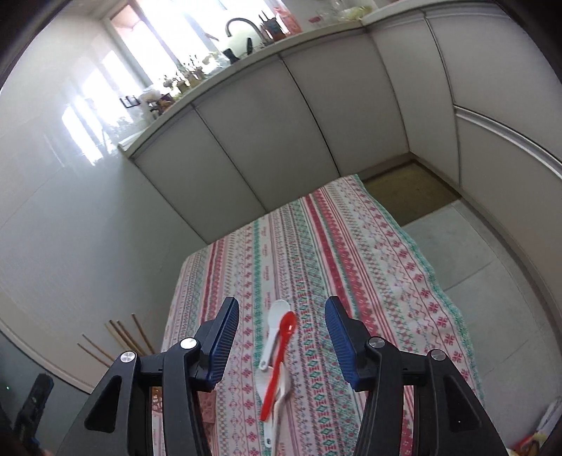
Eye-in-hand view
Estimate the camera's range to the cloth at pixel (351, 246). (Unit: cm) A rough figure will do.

I'd say 40 centimetres.

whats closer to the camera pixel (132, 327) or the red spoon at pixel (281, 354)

The red spoon at pixel (281, 354) is in front.

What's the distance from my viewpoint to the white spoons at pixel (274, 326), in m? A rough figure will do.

Its depth is about 0.36 metres.

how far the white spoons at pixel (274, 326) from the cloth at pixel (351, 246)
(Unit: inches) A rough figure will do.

Roughly 8 inches in a straight line.

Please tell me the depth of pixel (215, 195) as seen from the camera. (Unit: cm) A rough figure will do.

Depth: 100 centimetres.

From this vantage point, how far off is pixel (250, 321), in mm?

Maybe 401 millimetres.

